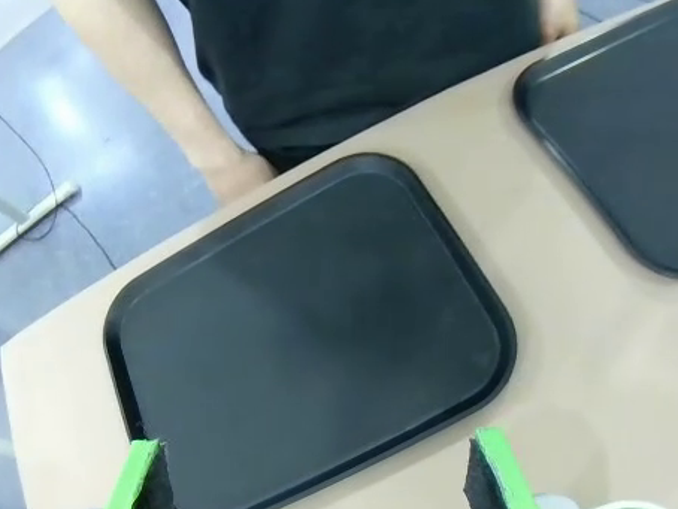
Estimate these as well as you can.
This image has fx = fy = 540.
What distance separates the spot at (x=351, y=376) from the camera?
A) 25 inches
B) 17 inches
B) 17 inches
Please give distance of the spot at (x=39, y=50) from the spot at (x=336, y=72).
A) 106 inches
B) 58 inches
A) 106 inches
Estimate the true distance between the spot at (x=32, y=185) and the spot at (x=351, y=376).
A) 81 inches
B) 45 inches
A) 81 inches
